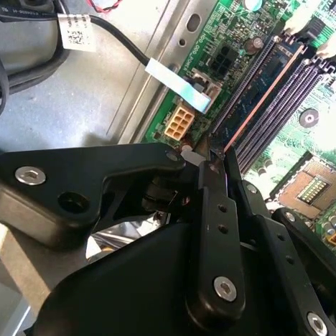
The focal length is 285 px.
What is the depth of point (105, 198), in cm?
9.0
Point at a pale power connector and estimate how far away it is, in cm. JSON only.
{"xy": [178, 124], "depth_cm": 15.9}
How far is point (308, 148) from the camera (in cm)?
18.2
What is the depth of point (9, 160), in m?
0.071
